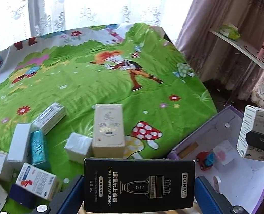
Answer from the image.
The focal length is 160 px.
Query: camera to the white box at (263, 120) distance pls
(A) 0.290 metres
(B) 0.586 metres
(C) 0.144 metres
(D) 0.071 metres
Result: C
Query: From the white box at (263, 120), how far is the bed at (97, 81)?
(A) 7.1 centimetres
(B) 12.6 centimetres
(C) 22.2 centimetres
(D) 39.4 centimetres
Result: D
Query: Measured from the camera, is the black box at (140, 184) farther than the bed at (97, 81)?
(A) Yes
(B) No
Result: B
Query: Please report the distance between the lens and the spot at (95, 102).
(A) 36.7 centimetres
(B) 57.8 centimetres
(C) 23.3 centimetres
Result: A
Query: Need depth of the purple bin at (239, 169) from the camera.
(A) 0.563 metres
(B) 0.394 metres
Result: B
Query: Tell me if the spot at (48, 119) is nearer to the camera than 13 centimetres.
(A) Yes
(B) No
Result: B
